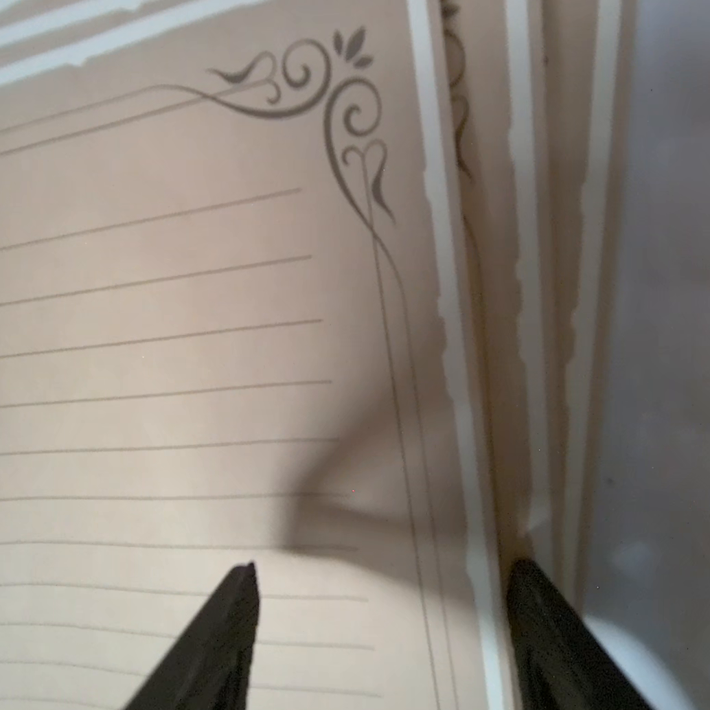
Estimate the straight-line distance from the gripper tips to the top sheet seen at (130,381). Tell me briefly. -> 6.7 cm, roughly.
